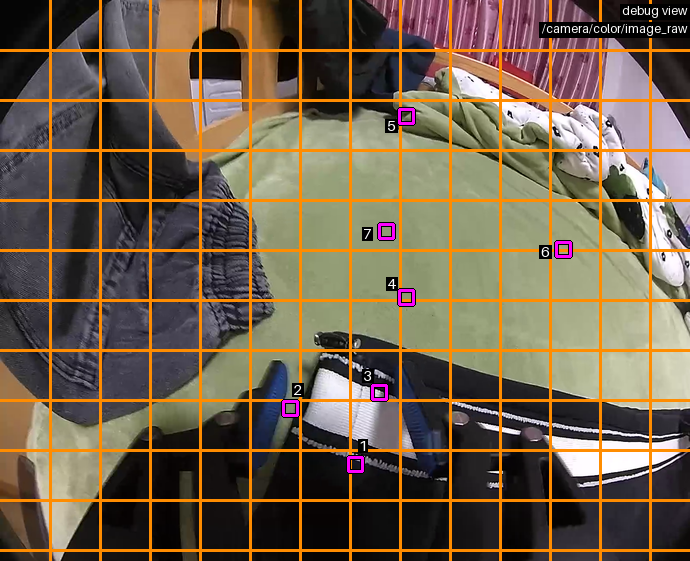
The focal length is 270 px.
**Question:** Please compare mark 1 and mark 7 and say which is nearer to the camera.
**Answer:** mark 1

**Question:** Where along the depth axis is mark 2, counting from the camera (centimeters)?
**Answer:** 13.9

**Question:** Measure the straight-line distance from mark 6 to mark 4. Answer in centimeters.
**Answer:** 29.5

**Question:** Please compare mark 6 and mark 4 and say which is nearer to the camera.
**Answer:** mark 4

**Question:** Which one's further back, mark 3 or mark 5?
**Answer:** mark 5

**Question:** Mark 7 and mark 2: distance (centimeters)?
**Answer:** 18.0

